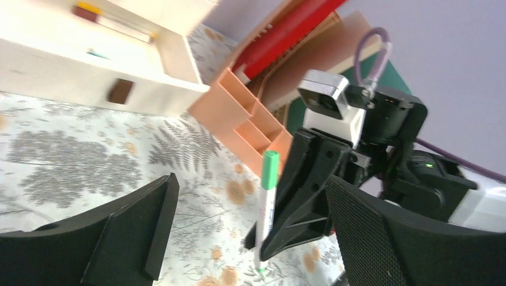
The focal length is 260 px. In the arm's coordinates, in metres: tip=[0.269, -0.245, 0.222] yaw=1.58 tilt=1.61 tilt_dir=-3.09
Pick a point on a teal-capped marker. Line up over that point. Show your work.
Teal-capped marker: pixel (271, 155)
Spot straight below the gripper: (102, 265)
Offset right in the image: about 0.030 m
Offset up in the image: about 0.041 m
Image right, in the arm's axes = (cos(yaw), sin(yaw)) = (cos(1.58), sin(1.58)) = (-0.009, 1.000)
Image up, in the arm's axes = (-sin(yaw), cos(yaw)) = (-1.000, -0.009)
Move = offset right * image right + offset up * image up = 0.030 * (-0.009, 1.000) + 0.041 * (-1.000, -0.009) = (-0.041, 0.030) m
Goal = tip + move = (0.269, -0.245) + (-0.041, 0.030) = (0.228, -0.215) m
Length of the move = sqrt((-0.041)^2 + 0.030^2) = 0.051 m
Already lined up (within 0.02 m)? 0.051 >= 0.02, so no
